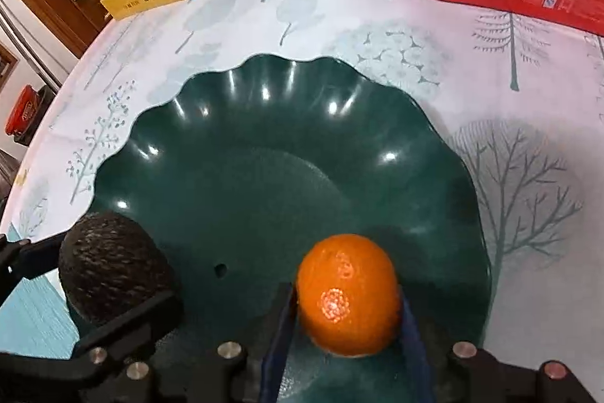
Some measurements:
Query: What would you say the width of the orange is? Measure in cm. Roughly is fine.
Result: 3 cm
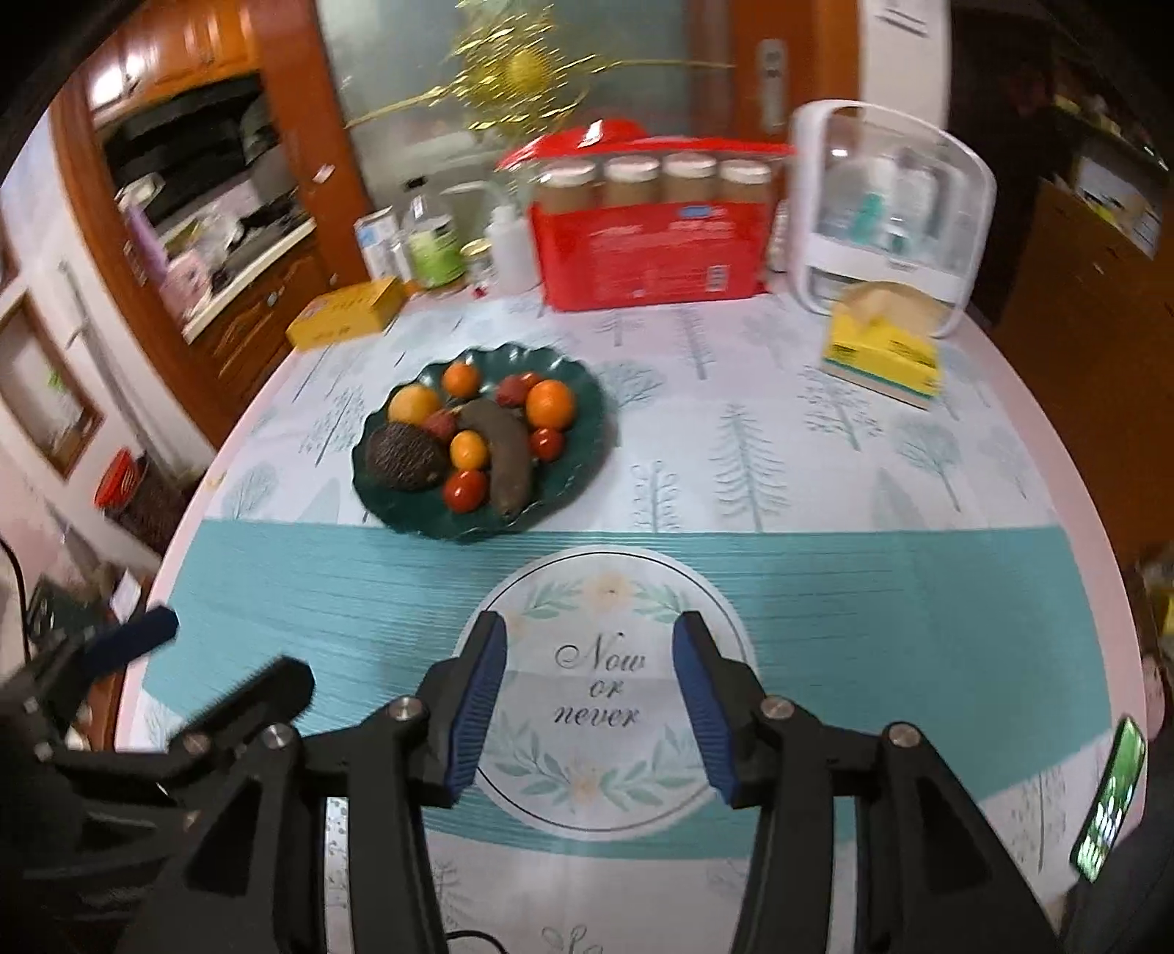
Query: What would you say the width of the small orange seen at x=548, y=402 is? Measure in cm. Roughly is fine.
Result: 4 cm
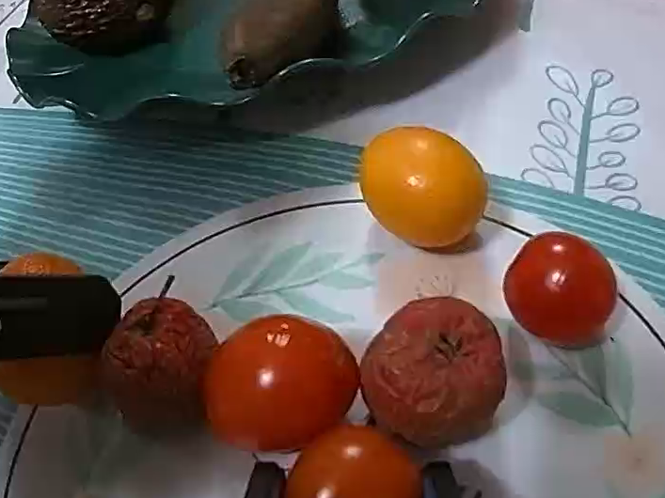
Query: What would you say the width of the red tomato seen at x=282, y=380 is? Measure in cm. Roughly is fine.
Result: 3 cm
